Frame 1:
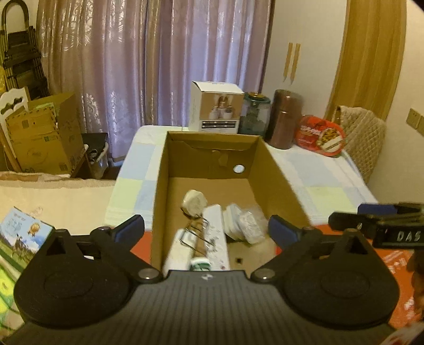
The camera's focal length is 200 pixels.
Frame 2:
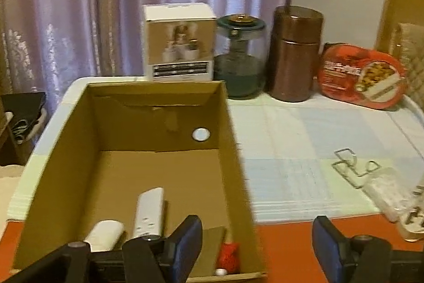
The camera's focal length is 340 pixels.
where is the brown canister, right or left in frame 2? Right
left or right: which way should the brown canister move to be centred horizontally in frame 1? Left
